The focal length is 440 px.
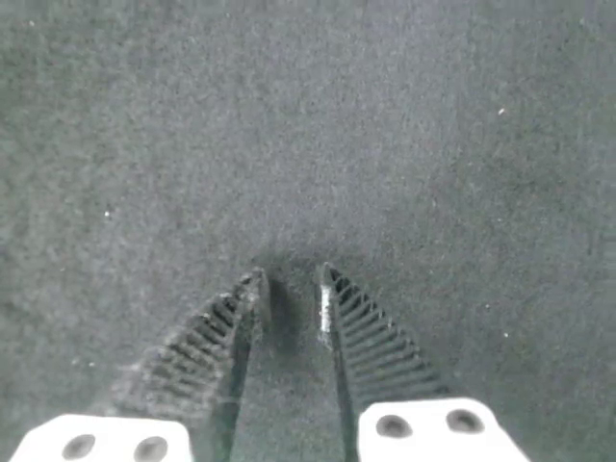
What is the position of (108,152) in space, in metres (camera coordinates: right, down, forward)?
(-0.054, -0.020, 0.121)

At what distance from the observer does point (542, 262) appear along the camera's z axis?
0.137m

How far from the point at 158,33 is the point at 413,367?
10.7 cm

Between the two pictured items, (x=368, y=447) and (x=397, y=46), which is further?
(x=397, y=46)

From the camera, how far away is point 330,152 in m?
0.127

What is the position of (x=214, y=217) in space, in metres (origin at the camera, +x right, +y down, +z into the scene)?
(-0.025, -0.002, 0.125)

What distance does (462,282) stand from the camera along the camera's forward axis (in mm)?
134

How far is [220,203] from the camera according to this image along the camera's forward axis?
12.5cm

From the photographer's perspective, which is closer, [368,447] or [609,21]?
[368,447]

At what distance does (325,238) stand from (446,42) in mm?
67

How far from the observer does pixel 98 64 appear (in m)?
0.119

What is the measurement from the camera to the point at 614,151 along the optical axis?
136mm

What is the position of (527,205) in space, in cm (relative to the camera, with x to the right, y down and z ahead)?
(6.9, -0.6, 13.5)

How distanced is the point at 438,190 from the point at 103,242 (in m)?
0.098

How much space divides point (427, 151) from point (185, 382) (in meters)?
0.092

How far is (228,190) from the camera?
12.5 centimetres

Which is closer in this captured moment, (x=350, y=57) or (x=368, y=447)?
(x=368, y=447)

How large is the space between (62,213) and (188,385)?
0.066 meters

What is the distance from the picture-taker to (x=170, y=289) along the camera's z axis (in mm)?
125

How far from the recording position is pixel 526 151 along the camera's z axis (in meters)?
0.133

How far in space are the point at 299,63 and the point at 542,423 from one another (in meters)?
0.135
